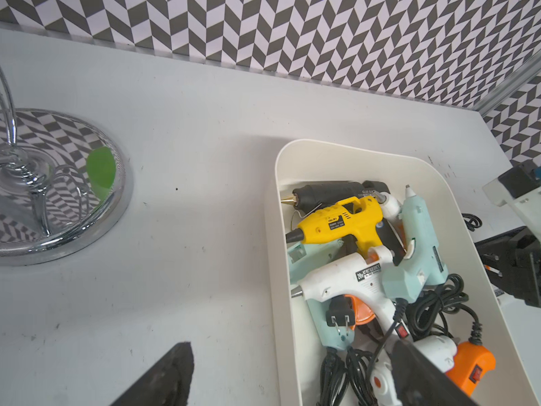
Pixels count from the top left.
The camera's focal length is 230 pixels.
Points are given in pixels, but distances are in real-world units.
Q: Distance of the spot at (x=513, y=69) relative to the spot at (x=71, y=177)? Reply in plain English.
A: The actual distance between the spot at (x=71, y=177) and the spot at (x=513, y=69) is close to 36.7 inches.
Q: From the camera, how far is the spot at (x=513, y=69)? Reply in plain English.
A: The spot at (x=513, y=69) sits 22.7 inches from the camera.
Q: Find the depth of the spot at (x=31, y=310). Reply in plain English.
A: The depth of the spot at (x=31, y=310) is 7.4 inches.
Q: What is the Euclidean distance between the spot at (x=31, y=310) and the spot at (x=351, y=126)? Reply in plain English.
A: Measured in 3D, the distance from the spot at (x=31, y=310) to the spot at (x=351, y=126) is 18.8 inches.
Q: From the camera's point of view, which is nearer: the spot at (x=420, y=18) or the spot at (x=71, y=177)? Reply in plain English.
A: Comparing how far the spot at (x=420, y=18) and the spot at (x=71, y=177) are from the camera, the nearer is the spot at (x=71, y=177).
Q: Need the camera-distance difference: the spot at (x=351, y=126) minus the spot at (x=414, y=366). Reply in plain English.
A: The front-to-back separation from the spot at (x=414, y=366) back to the spot at (x=351, y=126) is 14.0 inches.
